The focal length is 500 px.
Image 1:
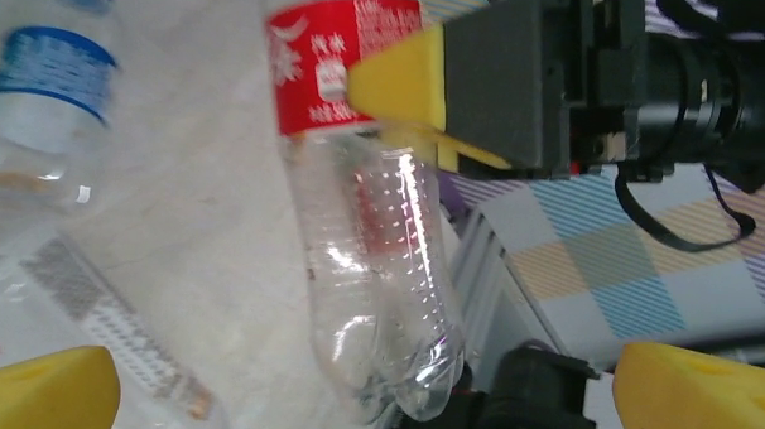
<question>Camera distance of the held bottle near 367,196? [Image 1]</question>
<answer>18.7 centimeters.</answer>
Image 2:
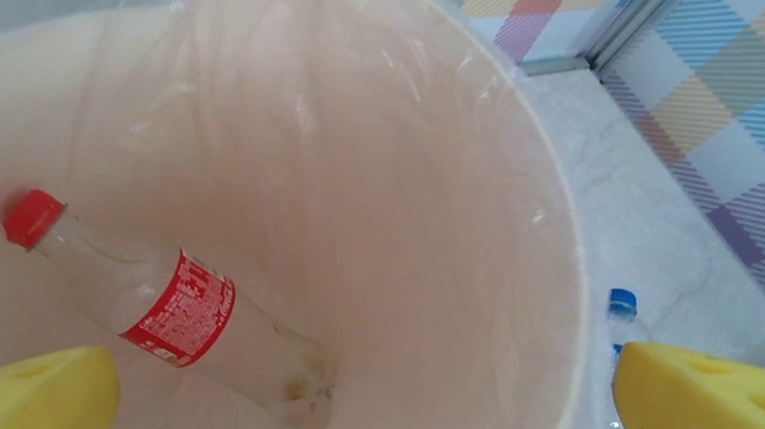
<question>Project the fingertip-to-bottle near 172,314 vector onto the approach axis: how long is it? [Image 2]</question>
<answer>15.1 centimeters.</answer>
